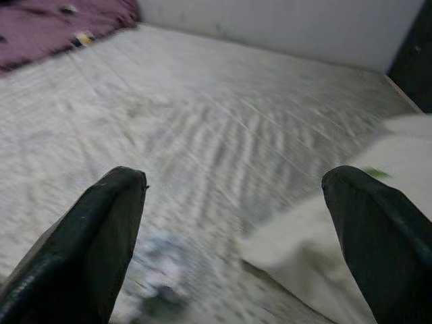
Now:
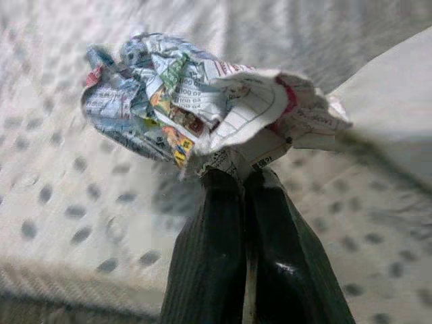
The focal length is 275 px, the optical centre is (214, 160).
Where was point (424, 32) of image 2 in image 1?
[278, 216]
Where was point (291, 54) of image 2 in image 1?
[238, 211]
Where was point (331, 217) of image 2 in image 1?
[232, 297]
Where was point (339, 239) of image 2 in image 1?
[232, 307]
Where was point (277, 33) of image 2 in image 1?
[233, 198]
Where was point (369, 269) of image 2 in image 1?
[242, 321]
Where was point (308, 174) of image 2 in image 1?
[227, 277]
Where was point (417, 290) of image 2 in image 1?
out of view
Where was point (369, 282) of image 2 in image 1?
out of view
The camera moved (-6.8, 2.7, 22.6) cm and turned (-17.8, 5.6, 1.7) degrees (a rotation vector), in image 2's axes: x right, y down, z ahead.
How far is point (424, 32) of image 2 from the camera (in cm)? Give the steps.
Match in image 1: (278, 216)
Lens distortion: small
With the camera's turn undone = (278, 216) rotated by (17.8, -5.6, -1.7) degrees = (250, 128)
Shift in x = 250 - 424 = -174 px
Pixels from centre = 250 - 214 = 36 px
Depth = (focal length · move right - pixels from centre · move ahead) / shift = (275 · (-6.8) - 36 · 22.6) / (-174) = (-1870 - 813.6) / (-174) = -2683.6 / (-174) = 15.4 cm
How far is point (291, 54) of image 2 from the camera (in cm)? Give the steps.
Match in image 1: (238, 211)
Lens distortion: small
With the camera's turn undone = (238, 211) rotated by (17.8, -5.6, -1.7) degrees = (211, 124)
Shift in x = 211 - 291 = -80 px
Pixels from centre = 211 - 214 = -3 px
Depth = (focal length · move right - pixels from centre · move ahead) / shift = (275 · (-6.8) - (-3) · 22.6) / (-80) = (-1870 - (-67.8)) / (-80) = -1802.2 / (-80) = 22.5 cm
